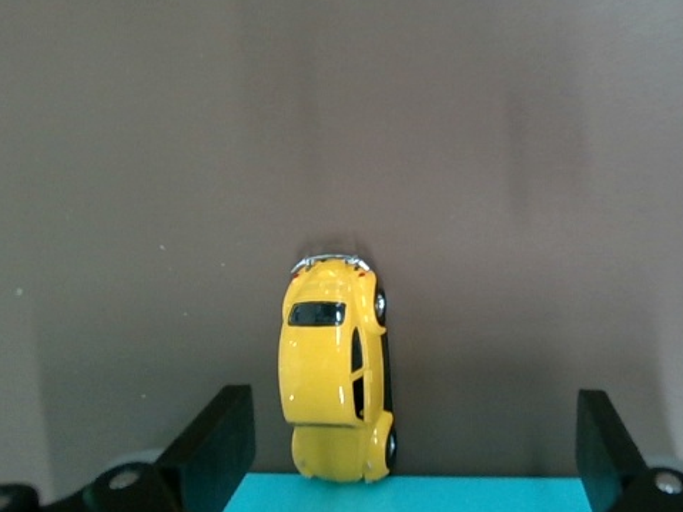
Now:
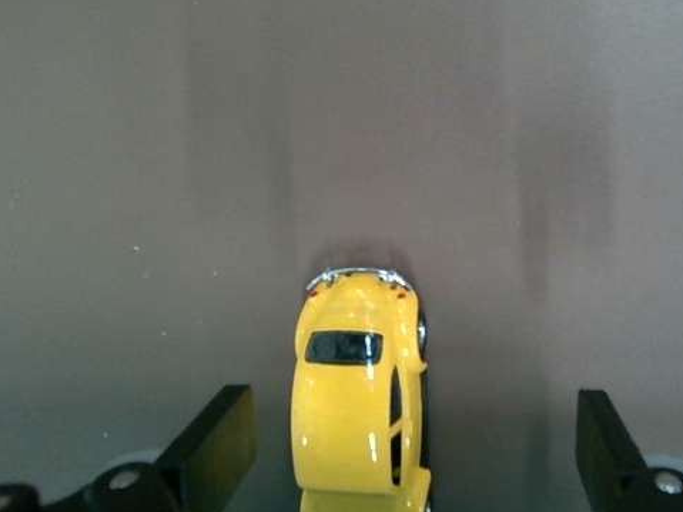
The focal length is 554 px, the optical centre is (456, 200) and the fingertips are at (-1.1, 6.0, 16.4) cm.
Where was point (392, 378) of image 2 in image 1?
[353, 336]
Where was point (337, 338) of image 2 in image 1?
[312, 307]
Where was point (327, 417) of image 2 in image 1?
[304, 366]
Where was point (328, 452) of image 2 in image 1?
[306, 394]
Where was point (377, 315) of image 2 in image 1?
[343, 289]
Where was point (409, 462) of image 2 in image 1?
[372, 404]
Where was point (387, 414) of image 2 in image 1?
[349, 362]
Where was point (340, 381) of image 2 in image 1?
[313, 339]
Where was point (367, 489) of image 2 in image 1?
[337, 420]
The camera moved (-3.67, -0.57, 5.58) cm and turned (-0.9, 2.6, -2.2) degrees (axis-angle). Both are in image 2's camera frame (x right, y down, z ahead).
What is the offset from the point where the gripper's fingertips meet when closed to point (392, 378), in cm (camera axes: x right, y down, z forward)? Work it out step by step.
In image 1: (353, 336)
Lens distortion: small
With the camera's turn undone = (353, 336) rotated by (0.9, -2.6, 2.2) degrees = (322, 324)
Disparity in x = 322 - 392 = -70 px
Pixels from centre = 322 - 456 = -134 px
Depth = (focal length × move right - pixels from centre × move ahead) / disparity = (554 × (-3.67) - (-134) × 5.58) / (-70) = (-2033.18 - (-747.72)) / (-70) = -1285.46 / (-70) = 18.4 cm
Right of the camera = (x - centre x) × depth / focal length = (392 - 456) × 18.4 / 554 = -2.1 cm
Down from the camera = (y - centre y) × depth / focal length = (378 - 200) × 18.4 / 554 = 5.9 cm
From the fingertips = (right, down, depth) - fingertips = (-2.1, 5.9, 18.4) - (-1.1, 6.0, 16.4) = (-1.0, -0.1, 2.0) cm
Between the fingers? no
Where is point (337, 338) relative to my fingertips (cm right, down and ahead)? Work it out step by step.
In image 1: (312, 307)
Lens distortion: small
With the camera's turn undone = (312, 307) rotated by (0.9, -2.6, 2.2) degrees = (281, 293)
Disparity in x = 281 - 337 = -56 px
Pixels from centre = 281 - 456 = -175 px
Depth = (focal length × move right - pixels from centre × move ahead) / disparity = (554 × (-3.67) - (-175) × 5.58) / (-56) = (-2033.18 - (-976.5)) / (-56) = -1056.68 / (-56) = 18.9 cm
Right of the camera = (x - centre x) × depth / focal length = (337 - 456) × 18.9 / 554 = -4.1 cm
Down from the camera = (y - centre y) × depth / focal length = (338 - 200) × 18.9 / 554 = 4.7 cm
From the fingertips = (right, down, depth) - fingertips = (-4.1, 4.7, 18.9) - (-1.1, 6.0, 16.4) = (-3.0, -1.3, 2.5) cm
Between the fingers? no
